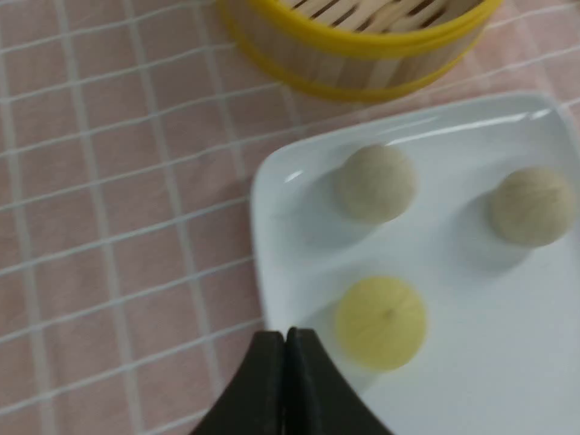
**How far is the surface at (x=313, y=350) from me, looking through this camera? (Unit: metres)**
Depth: 0.103 metres.

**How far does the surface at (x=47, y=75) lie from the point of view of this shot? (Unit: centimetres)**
It's roughly 39.4 centimetres from the lens.

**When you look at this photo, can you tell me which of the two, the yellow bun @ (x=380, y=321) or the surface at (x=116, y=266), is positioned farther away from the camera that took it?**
The surface at (x=116, y=266) is farther.

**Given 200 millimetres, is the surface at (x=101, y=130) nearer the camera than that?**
no

